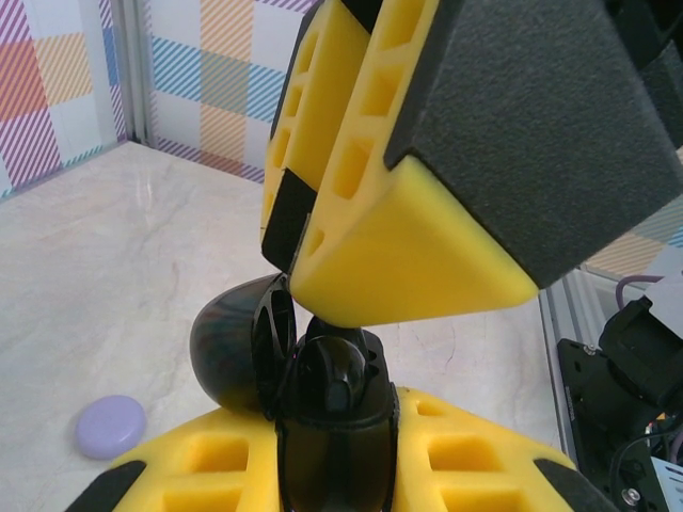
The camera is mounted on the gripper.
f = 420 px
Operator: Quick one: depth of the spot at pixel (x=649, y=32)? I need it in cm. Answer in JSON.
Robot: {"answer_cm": 6.0}
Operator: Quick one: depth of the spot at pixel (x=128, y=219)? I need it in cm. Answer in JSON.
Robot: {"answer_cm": 55.4}
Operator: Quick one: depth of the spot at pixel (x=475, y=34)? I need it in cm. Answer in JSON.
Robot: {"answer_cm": 4.9}
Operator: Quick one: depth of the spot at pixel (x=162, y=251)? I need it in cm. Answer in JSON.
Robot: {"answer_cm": 51.7}
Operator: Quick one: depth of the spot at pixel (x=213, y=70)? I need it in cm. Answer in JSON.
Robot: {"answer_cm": 69.4}
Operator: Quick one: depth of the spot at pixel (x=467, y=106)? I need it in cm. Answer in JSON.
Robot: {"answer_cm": 5.2}
